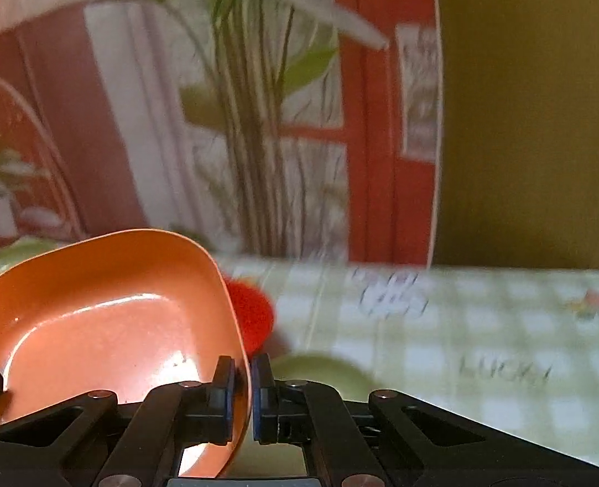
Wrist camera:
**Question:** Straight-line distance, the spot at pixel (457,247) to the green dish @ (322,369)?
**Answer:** 27.6cm

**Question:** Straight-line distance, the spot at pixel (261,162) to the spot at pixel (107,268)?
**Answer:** 33.1cm

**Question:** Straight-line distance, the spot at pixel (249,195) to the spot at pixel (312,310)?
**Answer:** 17.9cm

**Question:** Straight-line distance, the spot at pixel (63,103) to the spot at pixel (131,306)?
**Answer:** 41.9cm

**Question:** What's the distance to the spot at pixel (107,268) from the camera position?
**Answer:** 17.8cm

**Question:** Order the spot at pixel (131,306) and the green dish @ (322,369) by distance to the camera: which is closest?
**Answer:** the spot at pixel (131,306)

